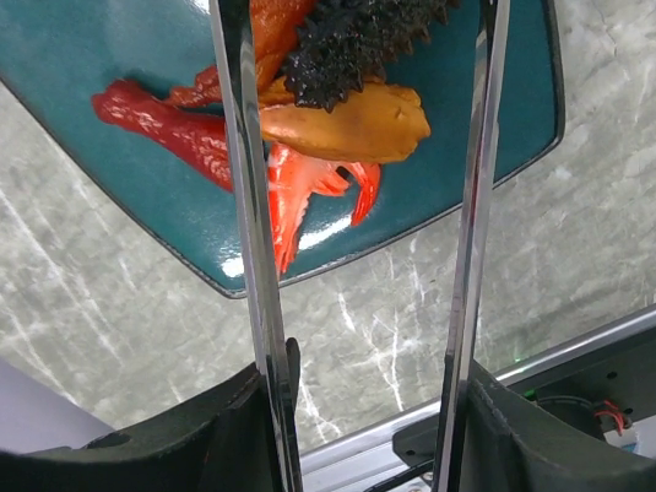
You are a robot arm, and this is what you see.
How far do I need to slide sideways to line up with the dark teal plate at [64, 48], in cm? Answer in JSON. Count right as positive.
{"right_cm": -11.2}
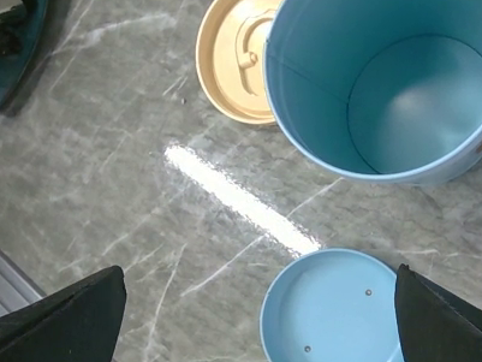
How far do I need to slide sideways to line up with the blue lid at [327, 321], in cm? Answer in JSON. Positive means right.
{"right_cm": 4.6}
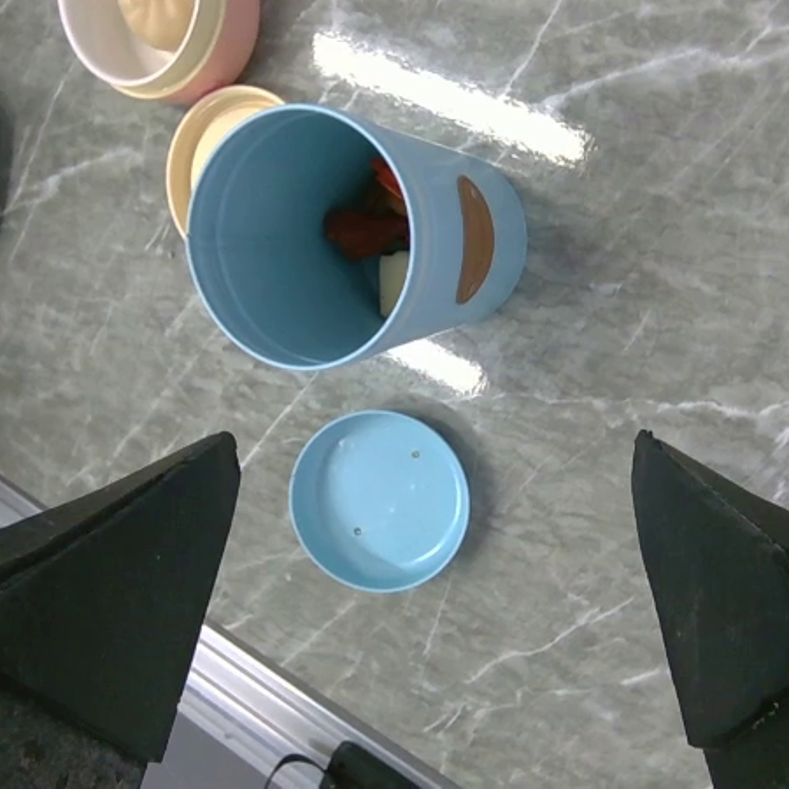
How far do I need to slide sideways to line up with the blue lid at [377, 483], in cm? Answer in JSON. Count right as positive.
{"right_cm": -4.5}
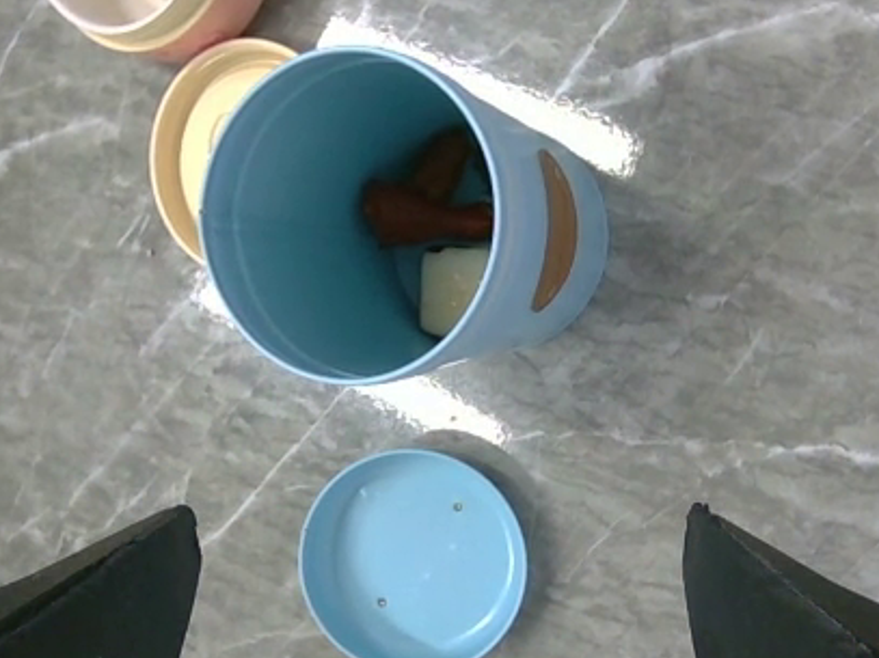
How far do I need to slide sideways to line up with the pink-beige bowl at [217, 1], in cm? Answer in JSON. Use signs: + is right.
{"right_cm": -11.4}
